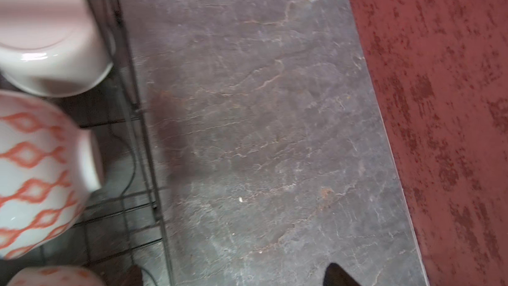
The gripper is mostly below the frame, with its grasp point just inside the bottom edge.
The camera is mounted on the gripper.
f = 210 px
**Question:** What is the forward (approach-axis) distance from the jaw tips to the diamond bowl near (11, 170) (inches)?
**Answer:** approximately 1.6 inches

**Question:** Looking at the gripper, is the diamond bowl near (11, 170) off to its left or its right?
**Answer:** left

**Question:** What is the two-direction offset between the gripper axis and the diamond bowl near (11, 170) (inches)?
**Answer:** 5.0 inches left, then 1.2 inches up

